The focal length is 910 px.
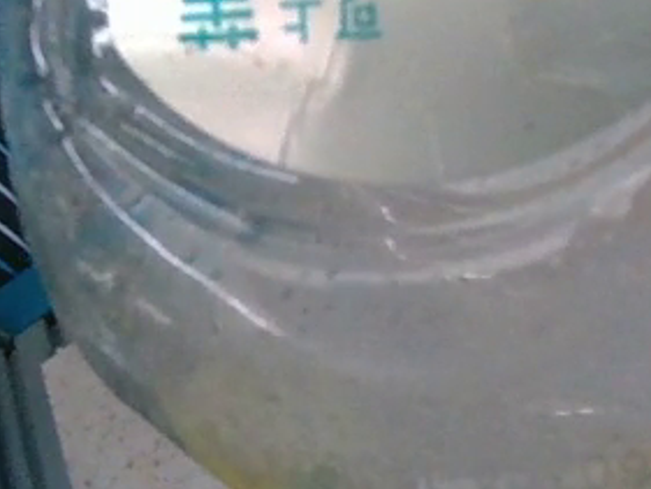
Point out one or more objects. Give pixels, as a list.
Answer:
- clear bottle (483, 327)

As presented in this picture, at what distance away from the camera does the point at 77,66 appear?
68 millimetres

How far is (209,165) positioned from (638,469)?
1.35 inches

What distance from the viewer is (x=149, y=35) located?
6.3 centimetres

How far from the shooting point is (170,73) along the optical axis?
63mm

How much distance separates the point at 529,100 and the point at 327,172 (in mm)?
14

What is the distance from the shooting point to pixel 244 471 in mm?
66

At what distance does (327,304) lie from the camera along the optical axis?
60 mm

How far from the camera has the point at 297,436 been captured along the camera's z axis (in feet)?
0.20

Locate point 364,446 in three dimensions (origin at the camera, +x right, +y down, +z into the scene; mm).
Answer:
(3, 13, 59)

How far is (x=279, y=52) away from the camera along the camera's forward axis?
5.9 cm

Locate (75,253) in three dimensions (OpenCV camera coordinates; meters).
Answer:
(-0.018, 0.001, 0.071)

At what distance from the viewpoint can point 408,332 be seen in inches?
2.28
